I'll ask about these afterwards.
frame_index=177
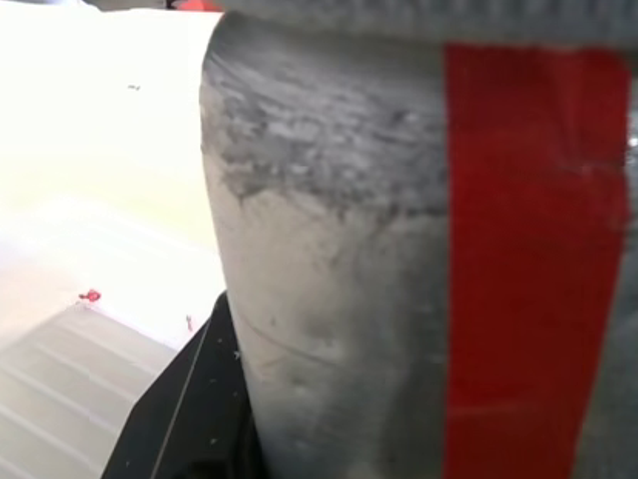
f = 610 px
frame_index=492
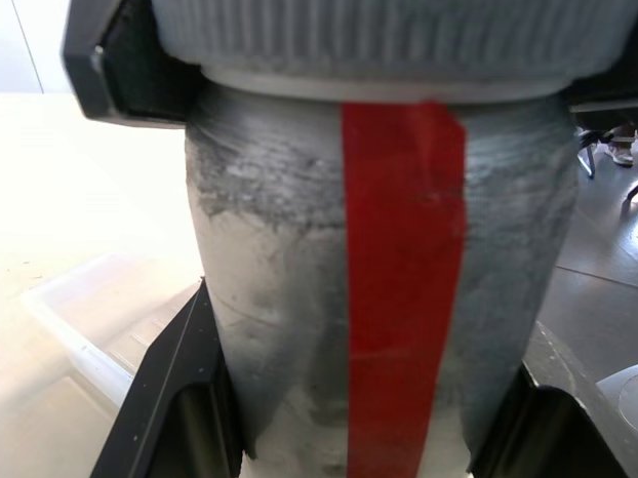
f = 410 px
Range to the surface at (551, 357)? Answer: 6.2 centimeters
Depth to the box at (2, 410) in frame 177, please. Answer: 20.1 centimeters
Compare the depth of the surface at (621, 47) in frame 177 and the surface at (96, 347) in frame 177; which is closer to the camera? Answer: the surface at (621, 47) in frame 177
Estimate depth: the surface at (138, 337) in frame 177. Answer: 22.9 centimeters
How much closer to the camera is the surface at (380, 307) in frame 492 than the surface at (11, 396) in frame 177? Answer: 15.0 centimeters
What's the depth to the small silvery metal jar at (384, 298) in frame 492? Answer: 5.6 centimeters
